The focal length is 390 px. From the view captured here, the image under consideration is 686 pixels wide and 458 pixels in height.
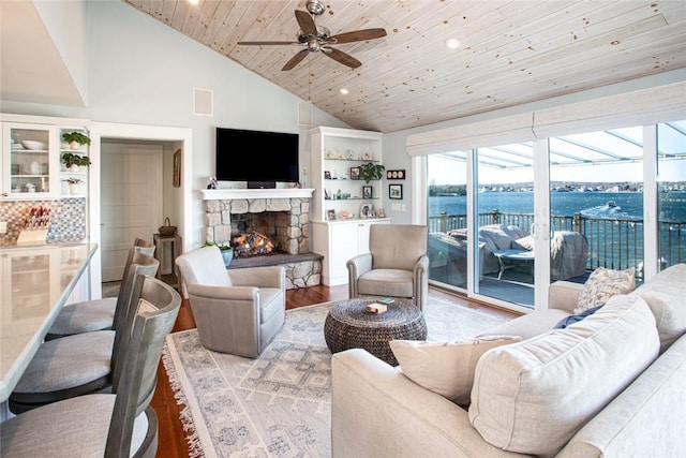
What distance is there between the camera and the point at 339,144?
6.44m

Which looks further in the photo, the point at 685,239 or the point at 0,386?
the point at 685,239

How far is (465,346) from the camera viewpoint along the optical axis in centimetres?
135

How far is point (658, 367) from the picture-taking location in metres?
1.27

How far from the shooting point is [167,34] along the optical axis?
4.98 meters

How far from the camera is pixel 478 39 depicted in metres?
3.52

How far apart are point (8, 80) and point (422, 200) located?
4916 millimetres

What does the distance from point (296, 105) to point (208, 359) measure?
4.07 m

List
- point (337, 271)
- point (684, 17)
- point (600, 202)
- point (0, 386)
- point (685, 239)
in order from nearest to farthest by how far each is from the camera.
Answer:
1. point (0, 386)
2. point (684, 17)
3. point (685, 239)
4. point (600, 202)
5. point (337, 271)

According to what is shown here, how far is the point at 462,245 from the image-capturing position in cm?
536

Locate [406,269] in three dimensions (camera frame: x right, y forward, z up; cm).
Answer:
(76, 462, -48)

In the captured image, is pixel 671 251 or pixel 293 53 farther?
pixel 293 53

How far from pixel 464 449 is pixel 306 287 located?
15.6 feet

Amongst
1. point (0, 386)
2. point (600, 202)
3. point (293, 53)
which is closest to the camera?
point (0, 386)

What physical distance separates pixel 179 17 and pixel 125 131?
1.51 meters

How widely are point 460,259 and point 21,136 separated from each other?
5.33 meters

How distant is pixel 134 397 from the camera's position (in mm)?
1036

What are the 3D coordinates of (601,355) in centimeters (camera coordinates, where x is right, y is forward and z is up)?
(78, 117, -38)

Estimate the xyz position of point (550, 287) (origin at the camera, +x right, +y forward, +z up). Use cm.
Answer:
(166, 311, -47)

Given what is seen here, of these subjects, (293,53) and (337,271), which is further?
(337,271)

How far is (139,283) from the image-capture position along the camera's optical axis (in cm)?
161

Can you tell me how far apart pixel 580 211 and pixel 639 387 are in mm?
3370

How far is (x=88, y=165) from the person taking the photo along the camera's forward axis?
4426 millimetres
